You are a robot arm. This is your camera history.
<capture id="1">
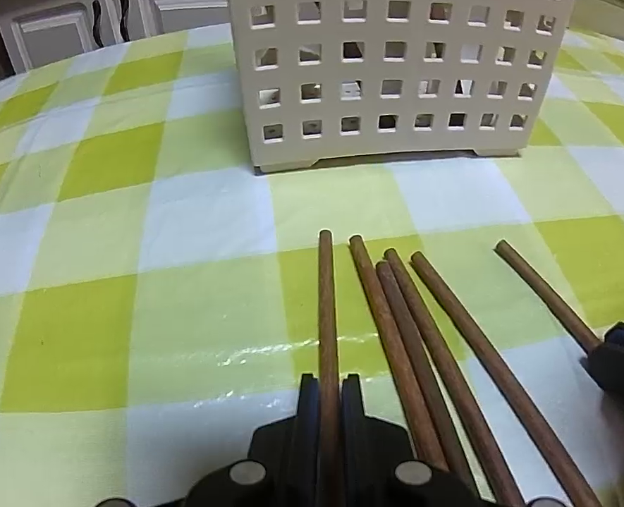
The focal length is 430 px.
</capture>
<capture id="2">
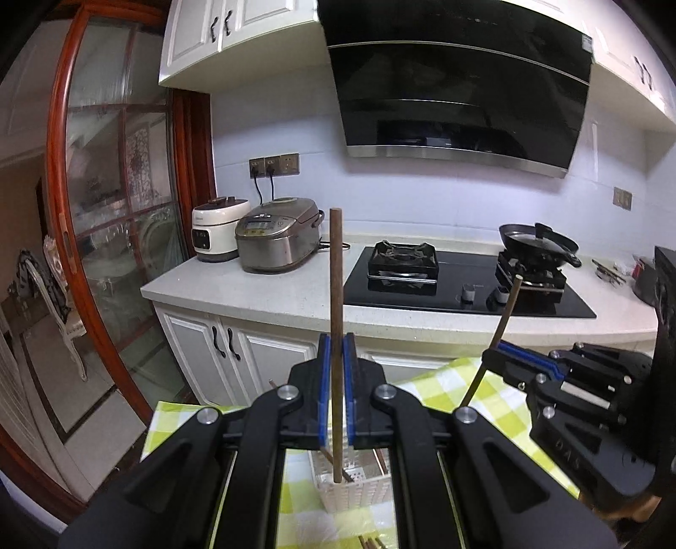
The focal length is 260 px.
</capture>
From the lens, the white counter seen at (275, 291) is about 30 in away.
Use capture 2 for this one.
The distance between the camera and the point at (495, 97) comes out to 22 in.
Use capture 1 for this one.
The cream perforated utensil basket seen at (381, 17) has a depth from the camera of 6 in.
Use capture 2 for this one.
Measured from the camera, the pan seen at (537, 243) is 24 in away.
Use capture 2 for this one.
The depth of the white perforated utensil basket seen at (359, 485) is 9 in.
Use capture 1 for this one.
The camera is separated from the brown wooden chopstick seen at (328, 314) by 6 in.
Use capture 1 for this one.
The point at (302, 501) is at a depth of 3 in.
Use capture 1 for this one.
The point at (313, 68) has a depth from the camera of 6 in.
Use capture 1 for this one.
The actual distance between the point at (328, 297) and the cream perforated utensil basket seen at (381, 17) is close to 4 in.
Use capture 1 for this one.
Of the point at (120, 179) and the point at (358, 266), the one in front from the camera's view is the point at (358, 266).
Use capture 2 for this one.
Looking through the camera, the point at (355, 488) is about 9 in away.
